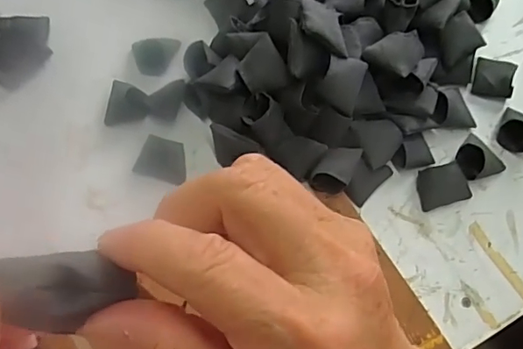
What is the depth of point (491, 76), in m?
0.445
